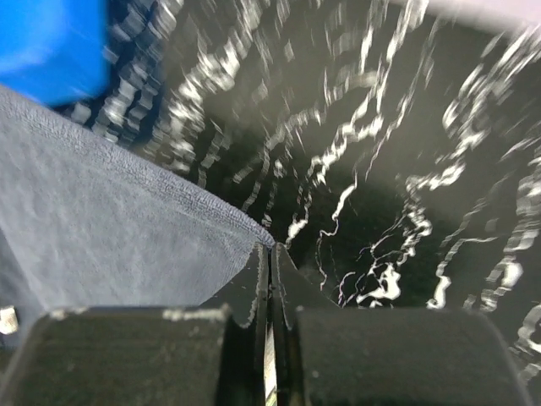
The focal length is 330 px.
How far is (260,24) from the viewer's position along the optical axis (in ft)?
1.539

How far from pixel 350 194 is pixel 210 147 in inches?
7.70

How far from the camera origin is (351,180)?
16.01 inches

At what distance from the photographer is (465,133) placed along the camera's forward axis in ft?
1.290

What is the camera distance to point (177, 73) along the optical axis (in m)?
0.478

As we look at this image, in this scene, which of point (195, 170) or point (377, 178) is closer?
point (377, 178)

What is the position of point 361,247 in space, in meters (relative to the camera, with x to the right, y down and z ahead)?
(0.103, 0.048, 0.390)

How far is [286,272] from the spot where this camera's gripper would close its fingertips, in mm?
44

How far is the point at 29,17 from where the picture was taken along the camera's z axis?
539 millimetres

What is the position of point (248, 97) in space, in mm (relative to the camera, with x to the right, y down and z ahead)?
(-34, -149, 451)

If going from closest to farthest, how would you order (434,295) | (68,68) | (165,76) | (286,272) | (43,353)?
(43,353)
(286,272)
(434,295)
(68,68)
(165,76)

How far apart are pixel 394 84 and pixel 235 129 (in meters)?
0.214

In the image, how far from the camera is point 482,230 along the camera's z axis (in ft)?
1.217

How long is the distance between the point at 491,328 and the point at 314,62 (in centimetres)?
46.1

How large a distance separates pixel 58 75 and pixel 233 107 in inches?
9.07

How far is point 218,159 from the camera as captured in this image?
44.2 centimetres

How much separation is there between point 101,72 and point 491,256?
57.4 centimetres

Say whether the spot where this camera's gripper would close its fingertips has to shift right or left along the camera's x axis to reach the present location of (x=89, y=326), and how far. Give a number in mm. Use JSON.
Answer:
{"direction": "left", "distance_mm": 17}

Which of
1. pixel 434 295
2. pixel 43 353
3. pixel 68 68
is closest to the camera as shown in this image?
pixel 43 353

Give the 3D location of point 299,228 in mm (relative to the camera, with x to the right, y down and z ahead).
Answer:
(32, 27, 407)

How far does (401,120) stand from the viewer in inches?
16.12

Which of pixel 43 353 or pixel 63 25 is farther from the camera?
pixel 63 25

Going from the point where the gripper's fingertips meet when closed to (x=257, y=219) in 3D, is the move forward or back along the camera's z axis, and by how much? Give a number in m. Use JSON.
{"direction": "forward", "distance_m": 0.270}

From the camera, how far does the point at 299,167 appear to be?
421 millimetres

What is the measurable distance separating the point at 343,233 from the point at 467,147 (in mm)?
179

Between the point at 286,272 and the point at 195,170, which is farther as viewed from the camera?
the point at 195,170

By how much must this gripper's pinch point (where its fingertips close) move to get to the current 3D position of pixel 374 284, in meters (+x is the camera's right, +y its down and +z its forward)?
(0.117, 0.070, 0.231)
